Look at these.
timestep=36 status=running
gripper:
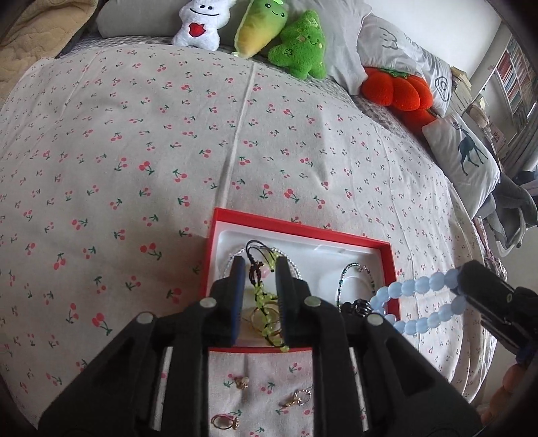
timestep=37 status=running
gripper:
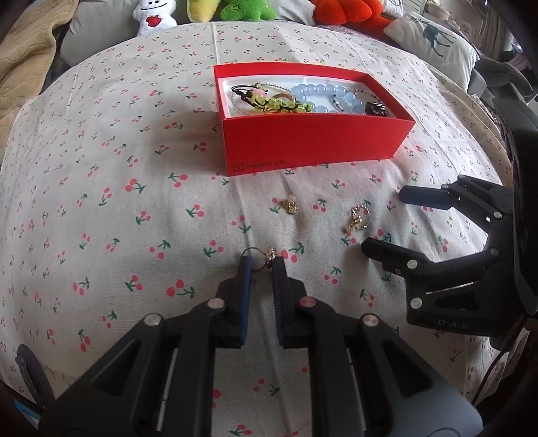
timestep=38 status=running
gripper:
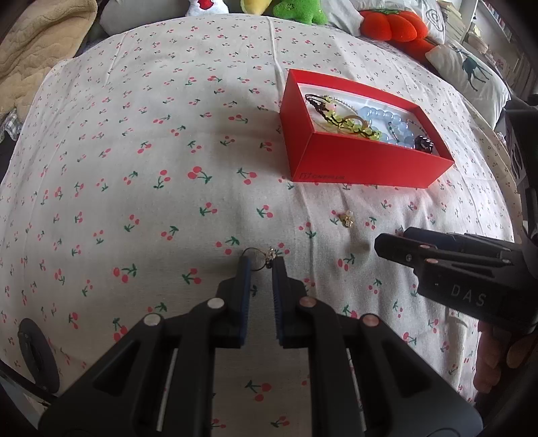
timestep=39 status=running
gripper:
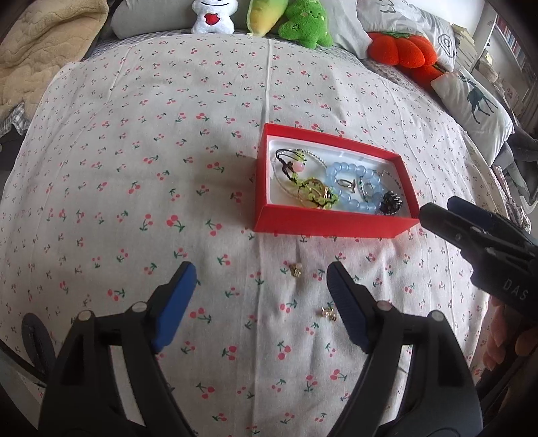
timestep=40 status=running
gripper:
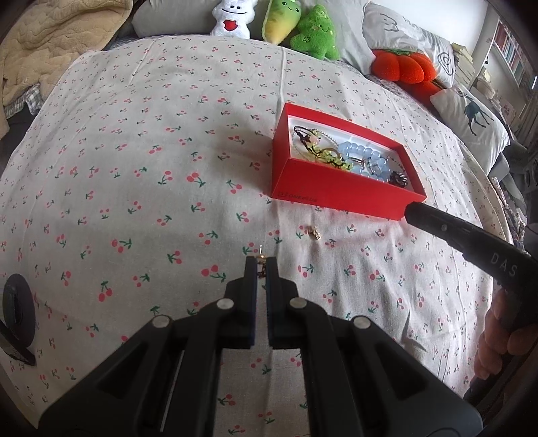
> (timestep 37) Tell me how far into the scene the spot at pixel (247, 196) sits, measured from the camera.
~5.9 in
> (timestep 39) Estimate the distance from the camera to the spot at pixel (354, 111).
~12.2 in
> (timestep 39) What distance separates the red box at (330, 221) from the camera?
~6.9 in
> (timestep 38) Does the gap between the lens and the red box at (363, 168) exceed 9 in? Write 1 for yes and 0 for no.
0
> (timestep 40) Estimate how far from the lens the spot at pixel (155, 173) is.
~7.0 in
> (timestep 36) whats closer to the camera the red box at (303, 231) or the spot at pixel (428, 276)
the red box at (303, 231)
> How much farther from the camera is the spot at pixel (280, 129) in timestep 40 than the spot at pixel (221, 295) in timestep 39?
2.0 in
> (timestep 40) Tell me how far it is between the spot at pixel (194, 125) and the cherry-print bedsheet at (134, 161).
~3.5 in
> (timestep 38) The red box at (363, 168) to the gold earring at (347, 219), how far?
~1.8 in
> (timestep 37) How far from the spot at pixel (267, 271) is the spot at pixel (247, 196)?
~2.2 in
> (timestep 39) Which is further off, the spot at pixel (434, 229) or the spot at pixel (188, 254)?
the spot at pixel (188, 254)
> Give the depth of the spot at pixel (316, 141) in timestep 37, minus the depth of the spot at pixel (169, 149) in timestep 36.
-2.2 in
